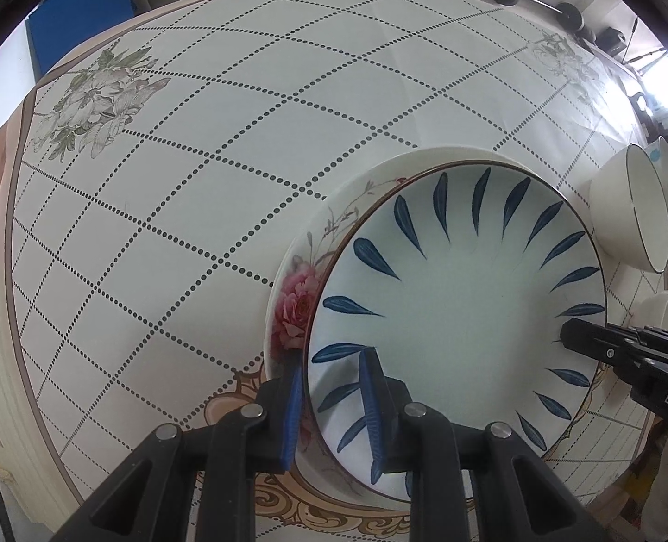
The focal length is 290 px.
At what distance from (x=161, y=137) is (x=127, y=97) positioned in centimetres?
6.9

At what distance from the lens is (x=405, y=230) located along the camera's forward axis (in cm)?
12.0

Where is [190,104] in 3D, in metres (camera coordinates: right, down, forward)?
(-0.099, -0.118, 0.155)

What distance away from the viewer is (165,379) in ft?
0.494

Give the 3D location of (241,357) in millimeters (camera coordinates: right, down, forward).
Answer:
(-54, 50, 154)

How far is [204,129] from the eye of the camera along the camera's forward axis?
0.511 feet

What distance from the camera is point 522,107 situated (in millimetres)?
169

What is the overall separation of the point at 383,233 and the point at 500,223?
0.066 m

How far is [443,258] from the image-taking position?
0.428 ft

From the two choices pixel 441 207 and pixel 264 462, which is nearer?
pixel 264 462

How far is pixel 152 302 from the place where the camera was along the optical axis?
15.1 centimetres

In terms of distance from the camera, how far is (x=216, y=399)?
15.2 cm

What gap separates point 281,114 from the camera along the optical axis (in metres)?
0.158

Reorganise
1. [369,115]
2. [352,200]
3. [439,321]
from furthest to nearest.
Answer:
[369,115] > [439,321] > [352,200]

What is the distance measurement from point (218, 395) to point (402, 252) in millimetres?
135

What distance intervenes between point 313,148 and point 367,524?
0.894 feet

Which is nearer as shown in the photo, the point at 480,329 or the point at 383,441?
the point at 383,441

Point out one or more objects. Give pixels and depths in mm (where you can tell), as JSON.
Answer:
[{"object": "blue-leaf plate", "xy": [458, 310], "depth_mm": 136}, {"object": "black-rimmed white bowl", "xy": [630, 208]}, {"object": "pink rose", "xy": [299, 301], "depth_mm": 115}, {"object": "plain white bowl", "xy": [662, 310]}]
